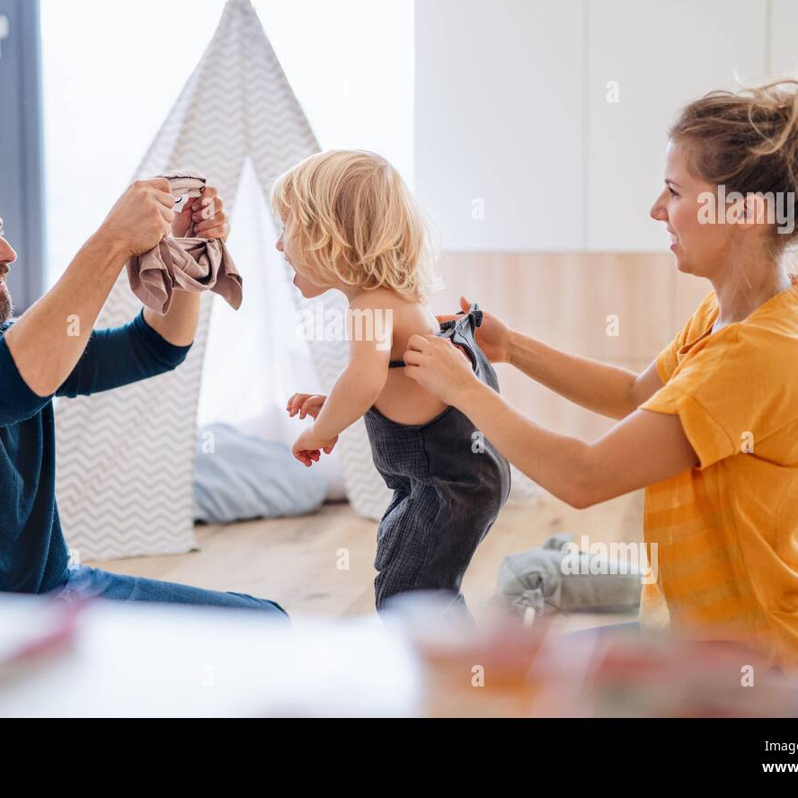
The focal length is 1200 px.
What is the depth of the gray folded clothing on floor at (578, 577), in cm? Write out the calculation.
Endpoints: (497, 581), (642, 574)
Actual span ≈ 31.7 cm
Span in the image = sqrt((642 - 497)^2 + (581 - 574)^2) = 145 px
Distance = focal length * actual span / span in the image = 1200 * 31.7 / 145 = 262.3 cm
